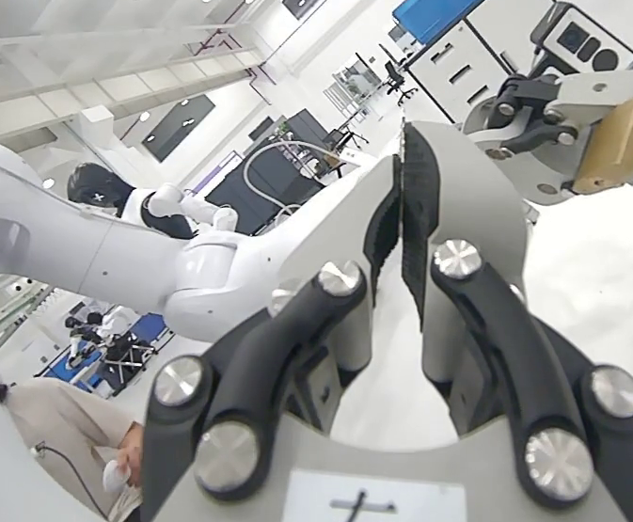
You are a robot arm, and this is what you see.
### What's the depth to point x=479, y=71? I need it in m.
Depth: 1.81 m.

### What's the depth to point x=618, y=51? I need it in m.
Depth: 0.25 m.

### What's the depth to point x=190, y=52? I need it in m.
Depth: 5.92 m.

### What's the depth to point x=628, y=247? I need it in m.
Depth: 0.39 m.

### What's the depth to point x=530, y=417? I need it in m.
Depth: 0.07 m.

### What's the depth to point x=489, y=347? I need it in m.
Depth: 0.08 m.

